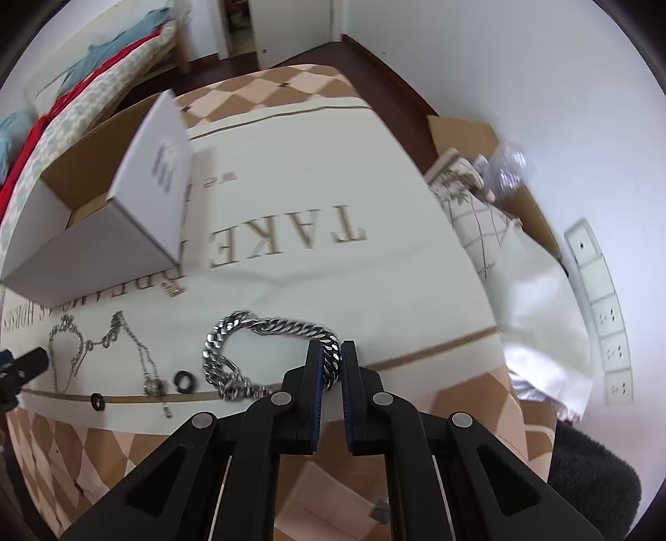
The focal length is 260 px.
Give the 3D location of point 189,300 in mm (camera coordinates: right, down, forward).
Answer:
(-85, 10, 138)

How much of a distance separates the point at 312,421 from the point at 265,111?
25.9cm

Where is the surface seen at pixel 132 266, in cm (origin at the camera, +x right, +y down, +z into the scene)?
(-12.7, -1.1, 12.8)

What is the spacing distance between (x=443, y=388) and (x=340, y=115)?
0.773ft

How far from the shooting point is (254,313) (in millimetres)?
136

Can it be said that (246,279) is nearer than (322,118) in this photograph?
Yes

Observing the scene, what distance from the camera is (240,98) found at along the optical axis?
22.0 cm

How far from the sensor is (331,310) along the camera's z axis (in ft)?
0.451

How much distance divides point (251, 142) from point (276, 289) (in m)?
0.137

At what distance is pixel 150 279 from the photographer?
0.468 ft

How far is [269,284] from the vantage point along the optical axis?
142mm

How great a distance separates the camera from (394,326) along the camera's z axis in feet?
0.442

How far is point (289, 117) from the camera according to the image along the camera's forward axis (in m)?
0.201

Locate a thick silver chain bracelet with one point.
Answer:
(250, 337)

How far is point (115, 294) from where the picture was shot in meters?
0.138

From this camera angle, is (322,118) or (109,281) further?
(322,118)

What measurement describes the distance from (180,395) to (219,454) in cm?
7.7

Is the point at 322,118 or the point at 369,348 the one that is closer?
the point at 369,348
